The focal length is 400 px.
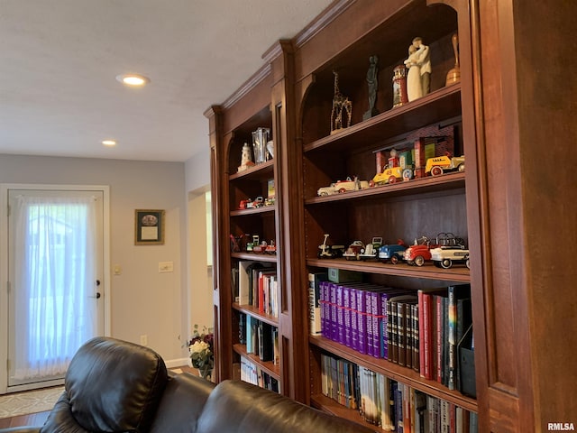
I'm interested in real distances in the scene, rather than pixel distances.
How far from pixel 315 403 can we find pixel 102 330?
11.1 ft

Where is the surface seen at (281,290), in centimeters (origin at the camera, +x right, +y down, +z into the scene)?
(-3, 37, 198)

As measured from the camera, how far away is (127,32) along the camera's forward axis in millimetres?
1704

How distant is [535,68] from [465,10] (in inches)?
9.5

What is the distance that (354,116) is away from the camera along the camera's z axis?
200cm

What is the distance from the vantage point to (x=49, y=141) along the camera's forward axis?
11.8ft

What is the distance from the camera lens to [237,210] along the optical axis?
277cm

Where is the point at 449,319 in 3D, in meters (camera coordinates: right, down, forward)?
(0.49, 0.32, 1.23)

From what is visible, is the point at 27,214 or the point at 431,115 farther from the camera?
the point at 27,214

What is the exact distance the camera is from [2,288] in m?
4.07

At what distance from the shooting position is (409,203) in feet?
5.53

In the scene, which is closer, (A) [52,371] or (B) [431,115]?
(B) [431,115]

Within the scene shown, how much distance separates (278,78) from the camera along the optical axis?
1.96m

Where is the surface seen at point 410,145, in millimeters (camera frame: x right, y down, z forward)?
(494, -286, 1632)

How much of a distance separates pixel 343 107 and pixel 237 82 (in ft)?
2.47

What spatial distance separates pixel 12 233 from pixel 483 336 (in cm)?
453

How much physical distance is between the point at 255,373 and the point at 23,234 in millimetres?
3064

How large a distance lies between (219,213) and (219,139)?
20.5 inches

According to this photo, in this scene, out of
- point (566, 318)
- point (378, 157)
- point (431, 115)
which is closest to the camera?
point (566, 318)

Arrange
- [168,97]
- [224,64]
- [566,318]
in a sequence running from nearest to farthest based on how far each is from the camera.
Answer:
1. [566,318]
2. [224,64]
3. [168,97]

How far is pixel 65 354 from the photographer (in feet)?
14.0

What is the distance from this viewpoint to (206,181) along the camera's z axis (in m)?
4.10

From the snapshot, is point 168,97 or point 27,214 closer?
point 168,97
